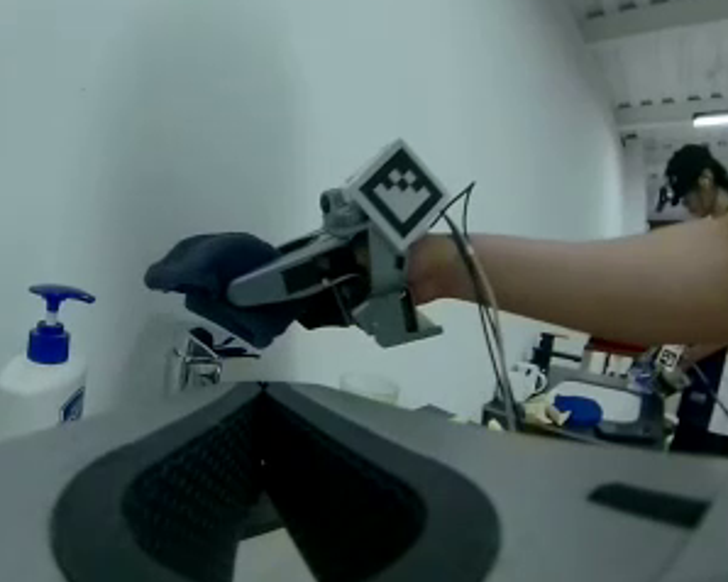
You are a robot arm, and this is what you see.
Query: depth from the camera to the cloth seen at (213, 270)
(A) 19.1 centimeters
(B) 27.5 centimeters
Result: (B) 27.5 centimeters
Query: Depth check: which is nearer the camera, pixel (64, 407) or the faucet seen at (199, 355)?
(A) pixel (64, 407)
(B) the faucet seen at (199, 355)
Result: (A) pixel (64, 407)
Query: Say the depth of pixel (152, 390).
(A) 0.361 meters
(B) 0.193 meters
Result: (A) 0.361 meters
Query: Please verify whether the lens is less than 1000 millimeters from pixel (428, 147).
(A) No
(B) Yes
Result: (B) Yes
